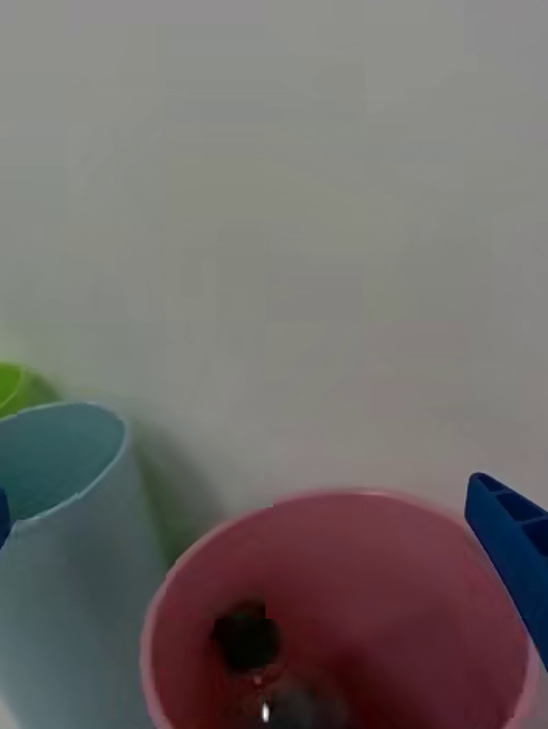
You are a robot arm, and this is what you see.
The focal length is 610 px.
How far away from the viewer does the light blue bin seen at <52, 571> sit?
~38.7 cm.
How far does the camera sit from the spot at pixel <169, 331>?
~43.1 cm.
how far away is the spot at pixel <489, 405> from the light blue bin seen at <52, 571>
~28.2 cm.
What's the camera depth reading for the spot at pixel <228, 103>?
~31.3 cm.
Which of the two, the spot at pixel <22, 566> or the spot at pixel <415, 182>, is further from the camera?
The spot at pixel <22, 566>.
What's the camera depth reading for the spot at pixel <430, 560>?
~32.6 cm.
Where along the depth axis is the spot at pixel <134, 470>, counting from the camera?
~44.5 cm.
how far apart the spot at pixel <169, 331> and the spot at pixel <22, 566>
~17.9 cm.
